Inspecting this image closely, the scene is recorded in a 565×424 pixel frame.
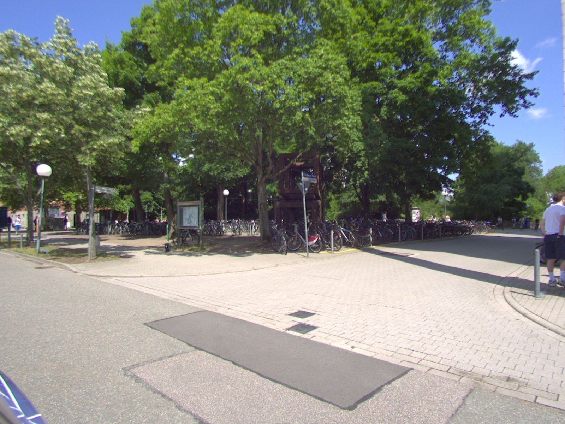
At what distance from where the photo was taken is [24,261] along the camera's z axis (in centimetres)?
1480

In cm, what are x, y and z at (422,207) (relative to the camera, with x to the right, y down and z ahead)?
(2058, -59, 5163)

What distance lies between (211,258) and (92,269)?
398cm

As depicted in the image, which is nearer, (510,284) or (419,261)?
(510,284)

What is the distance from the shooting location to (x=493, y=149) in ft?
78.7

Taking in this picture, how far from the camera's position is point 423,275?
9047 mm

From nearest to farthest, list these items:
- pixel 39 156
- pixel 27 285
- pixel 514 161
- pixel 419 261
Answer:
pixel 27 285 → pixel 419 261 → pixel 39 156 → pixel 514 161

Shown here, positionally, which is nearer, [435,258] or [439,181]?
[435,258]

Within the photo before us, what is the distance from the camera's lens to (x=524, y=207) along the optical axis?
56306mm

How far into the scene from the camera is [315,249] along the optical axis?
43.8 ft

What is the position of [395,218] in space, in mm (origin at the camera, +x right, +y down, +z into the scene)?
(15684, 850, 48873)

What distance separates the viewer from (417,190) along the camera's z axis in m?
19.0

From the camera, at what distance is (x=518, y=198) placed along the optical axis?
58419 millimetres

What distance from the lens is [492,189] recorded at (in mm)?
45824

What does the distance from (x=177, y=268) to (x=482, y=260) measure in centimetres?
1019

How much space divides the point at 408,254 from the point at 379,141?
14.8 feet

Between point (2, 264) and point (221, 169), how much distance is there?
474 inches

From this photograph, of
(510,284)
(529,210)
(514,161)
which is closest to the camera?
(510,284)

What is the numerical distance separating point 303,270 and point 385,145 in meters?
7.28

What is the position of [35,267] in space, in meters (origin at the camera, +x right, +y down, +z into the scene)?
(-8.86, 1.94, 12.69)

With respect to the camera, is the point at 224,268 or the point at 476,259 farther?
the point at 476,259

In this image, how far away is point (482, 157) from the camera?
2411 cm

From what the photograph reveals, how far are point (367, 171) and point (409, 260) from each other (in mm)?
11216
